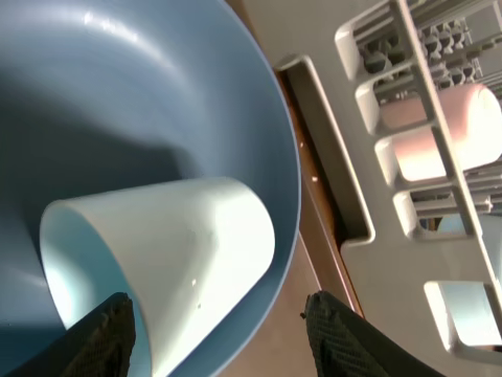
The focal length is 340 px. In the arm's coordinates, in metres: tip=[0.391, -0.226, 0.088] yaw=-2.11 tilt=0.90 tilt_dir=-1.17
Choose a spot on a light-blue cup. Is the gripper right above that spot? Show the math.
Light-blue cup: at (184, 251)
Where the gripper would land: (183, 303)
Gap right in the image ~ 0.001 m
Gap up in the image ~ 0.017 m
Image right, in the arm's axes = (cos(yaw), sin(yaw)) = (cos(-2.11), sin(-2.11)) = (-0.513, -0.858)
Image up, in the arm's axes = (-sin(yaw), cos(yaw)) = (0.858, -0.513)
Move = gap right * image right + gap up * image up = 0.001 * (-0.513, -0.858) + 0.017 * (0.858, -0.513) = (0.014, -0.010) m
Target = tip + move = (0.391, -0.226) + (0.014, -0.010) = (0.405, -0.236) m
Length of the move = sqrt(0.014**2 + (-0.010)**2) = 0.017 m
Lined up (within 0.02 m)? 0.017 < 0.02, so yes
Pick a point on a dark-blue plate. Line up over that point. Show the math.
Dark-blue plate: at (38, 104)
Where the gripper would land: (183, 303)
Gap right in the image ~ -0.041 m
Gap up in the image ~ 0.088 m
Image right, in the arm's axes = (cos(yaw), sin(yaw)) = (cos(-2.11), sin(-2.11)) = (-0.513, -0.858)
Image up, in the arm's axes = (-sin(yaw), cos(yaw)) = (0.858, -0.513)
Move = gap right * image right + gap up * image up = -0.041 * (-0.513, -0.858) + 0.088 * (0.858, -0.513) = (0.097, -0.010) m
Target = tip + move = (0.391, -0.226) + (0.097, -0.010) = (0.488, -0.236) m
Length of the move = sqrt(0.097**2 + (-0.010)**2) = 0.098 m
Lined up before moving (within 0.02 m)? 0.098 >= 0.02, so no
